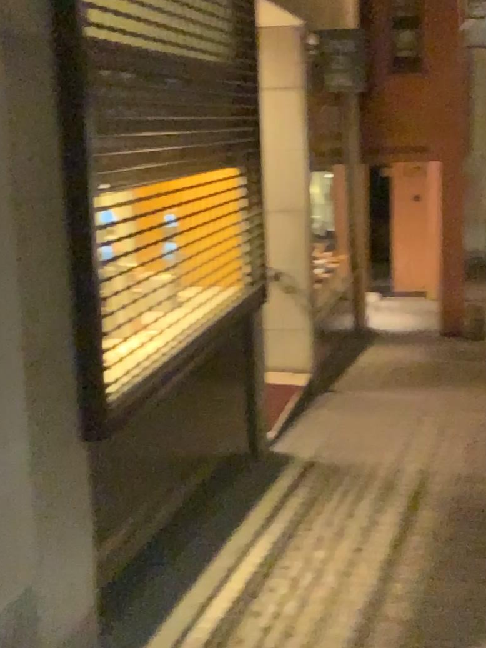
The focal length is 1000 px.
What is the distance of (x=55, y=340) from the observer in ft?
10.9

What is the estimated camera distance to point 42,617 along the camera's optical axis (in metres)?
3.27

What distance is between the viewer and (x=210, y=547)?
4678mm

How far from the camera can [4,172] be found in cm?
295

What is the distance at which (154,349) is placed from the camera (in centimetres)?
423

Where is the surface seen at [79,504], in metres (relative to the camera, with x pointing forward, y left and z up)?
(3.54, 0.56, -0.62)

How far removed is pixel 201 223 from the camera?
4.76 metres

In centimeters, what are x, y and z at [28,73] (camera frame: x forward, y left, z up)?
(310, 67, 78)

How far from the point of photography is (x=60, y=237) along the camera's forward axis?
3315 millimetres

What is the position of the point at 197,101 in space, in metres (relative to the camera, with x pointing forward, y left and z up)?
(4.64, 0.22, 1.04)

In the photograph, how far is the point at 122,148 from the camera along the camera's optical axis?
378 cm

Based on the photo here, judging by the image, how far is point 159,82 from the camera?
4161mm
